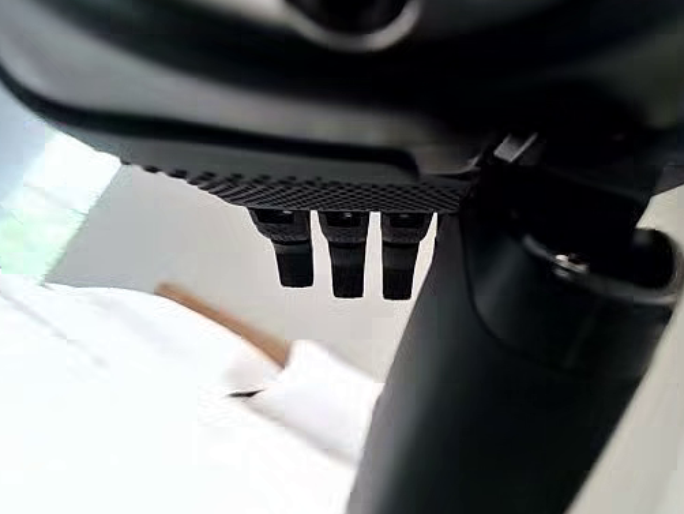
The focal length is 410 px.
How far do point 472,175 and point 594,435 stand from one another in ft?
0.175

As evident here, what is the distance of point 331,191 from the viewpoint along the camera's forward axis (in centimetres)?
8.4

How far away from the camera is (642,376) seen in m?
0.068

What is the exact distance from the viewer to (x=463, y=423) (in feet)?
0.252

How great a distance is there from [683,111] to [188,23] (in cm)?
6.7

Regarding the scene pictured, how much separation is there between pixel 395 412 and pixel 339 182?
0.177 feet

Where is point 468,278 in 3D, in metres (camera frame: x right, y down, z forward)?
(0.023, 0.004, 0.072)

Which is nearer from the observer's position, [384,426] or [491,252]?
[491,252]

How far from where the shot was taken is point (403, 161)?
0.217 feet

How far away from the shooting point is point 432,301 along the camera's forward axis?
0.083 meters

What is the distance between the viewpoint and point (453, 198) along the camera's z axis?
0.080 metres

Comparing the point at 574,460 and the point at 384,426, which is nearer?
the point at 574,460

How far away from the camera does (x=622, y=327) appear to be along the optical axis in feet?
0.199

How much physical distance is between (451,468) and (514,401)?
20 millimetres

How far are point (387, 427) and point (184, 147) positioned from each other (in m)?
0.073

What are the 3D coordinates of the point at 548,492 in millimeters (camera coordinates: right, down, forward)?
(39, 45, 72)

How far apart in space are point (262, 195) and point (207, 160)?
20 millimetres

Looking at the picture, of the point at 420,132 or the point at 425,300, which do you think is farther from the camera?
the point at 425,300

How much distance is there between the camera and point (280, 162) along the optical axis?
0.232ft

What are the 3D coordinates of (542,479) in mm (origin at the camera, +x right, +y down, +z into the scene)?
(37, 41, 70)

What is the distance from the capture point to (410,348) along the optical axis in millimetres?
90
